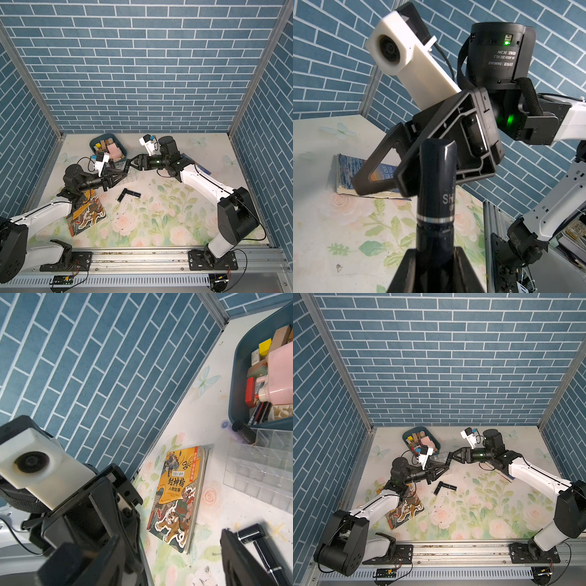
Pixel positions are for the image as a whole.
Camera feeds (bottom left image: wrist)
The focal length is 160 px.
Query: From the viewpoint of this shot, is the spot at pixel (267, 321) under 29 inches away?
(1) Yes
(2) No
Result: 1
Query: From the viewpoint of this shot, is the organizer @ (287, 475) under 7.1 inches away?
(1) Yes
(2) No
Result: 2
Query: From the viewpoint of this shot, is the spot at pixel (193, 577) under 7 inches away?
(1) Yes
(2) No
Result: 2
